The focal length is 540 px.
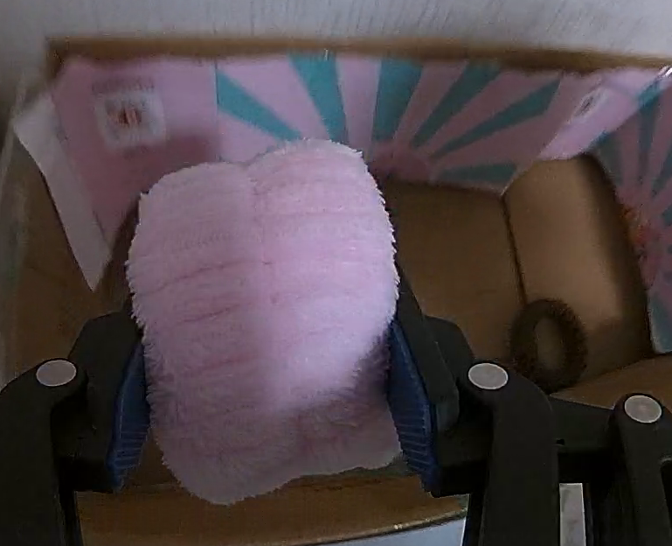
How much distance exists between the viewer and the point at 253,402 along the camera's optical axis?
0.304 ft

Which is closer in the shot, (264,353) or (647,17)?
(264,353)

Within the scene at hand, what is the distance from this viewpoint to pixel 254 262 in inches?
3.77

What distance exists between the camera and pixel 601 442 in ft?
0.245

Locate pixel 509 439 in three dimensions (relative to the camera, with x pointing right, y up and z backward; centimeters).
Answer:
(2.5, -2.4, -7.1)

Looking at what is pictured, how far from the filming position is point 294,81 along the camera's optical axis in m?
0.215

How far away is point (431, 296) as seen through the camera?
29.1cm

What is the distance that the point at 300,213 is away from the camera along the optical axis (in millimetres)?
103

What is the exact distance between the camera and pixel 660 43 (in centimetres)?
25.1

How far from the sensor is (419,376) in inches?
3.40

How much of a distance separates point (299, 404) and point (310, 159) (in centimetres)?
5.0

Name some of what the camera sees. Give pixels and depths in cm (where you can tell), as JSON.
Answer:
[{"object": "dark hair tie", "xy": [550, 337]}, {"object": "open cardboard box", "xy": [458, 516]}, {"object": "fluffy pink sock", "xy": [266, 295], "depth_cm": 9.4}]

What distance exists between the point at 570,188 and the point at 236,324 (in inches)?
11.69

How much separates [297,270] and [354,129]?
0.176m

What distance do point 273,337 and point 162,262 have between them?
0.082 ft

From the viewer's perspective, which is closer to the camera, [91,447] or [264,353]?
[91,447]

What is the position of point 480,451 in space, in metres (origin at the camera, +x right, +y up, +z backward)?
(0.022, -0.027, -0.076)
